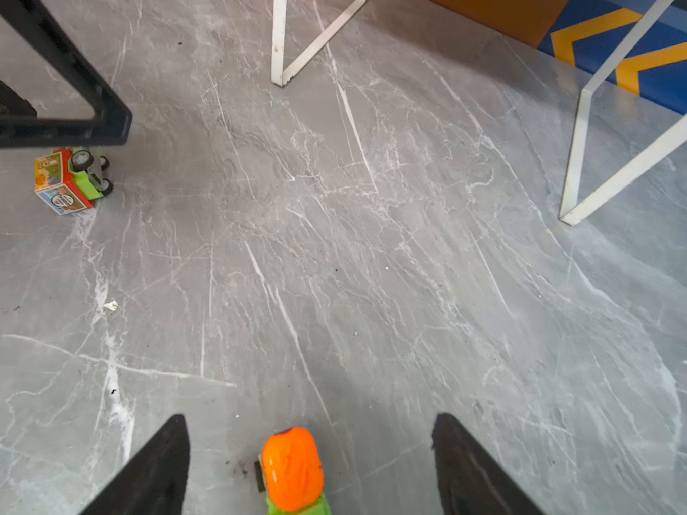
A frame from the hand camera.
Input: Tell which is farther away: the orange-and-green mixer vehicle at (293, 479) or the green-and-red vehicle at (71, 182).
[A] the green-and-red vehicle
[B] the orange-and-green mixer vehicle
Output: A
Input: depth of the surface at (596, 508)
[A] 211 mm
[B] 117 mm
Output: A
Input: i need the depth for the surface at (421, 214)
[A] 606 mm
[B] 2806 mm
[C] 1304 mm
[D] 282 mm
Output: D
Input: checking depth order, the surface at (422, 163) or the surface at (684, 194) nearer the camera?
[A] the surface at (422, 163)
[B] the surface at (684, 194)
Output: A
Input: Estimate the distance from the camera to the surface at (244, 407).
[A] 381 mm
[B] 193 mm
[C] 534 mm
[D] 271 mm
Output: B
